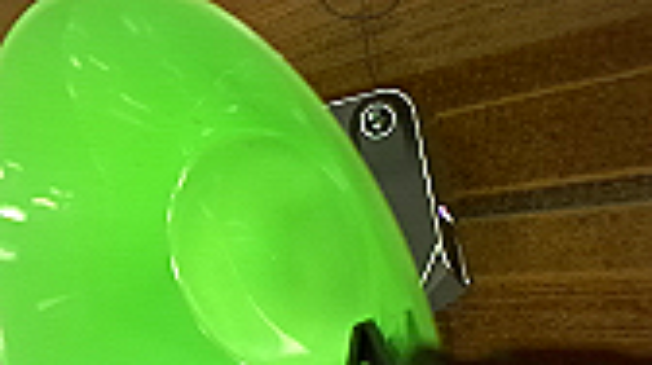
<question>What's the range from the camera to point [36, 157] in m?</question>
<answer>0.157</answer>
<question>From the camera, how far is point [343, 281] in m?</question>
<answer>0.160</answer>
<question>Does point [506, 114] appear closer to the camera than point [261, 25] in this picture? Yes or no?</question>
<answer>Yes.</answer>
<question>Can you see whether point [289, 335] or point [611, 114] is farther from the camera?</question>
<answer>point [611, 114]</answer>
<question>What is the distance between point [199, 133] and point [611, 114], measured point to point in m?</question>
<answer>0.792</answer>
<question>Check whether the distance from the camera to point [199, 133] is below 0.07 m. Yes or no?</question>
<answer>No.</answer>
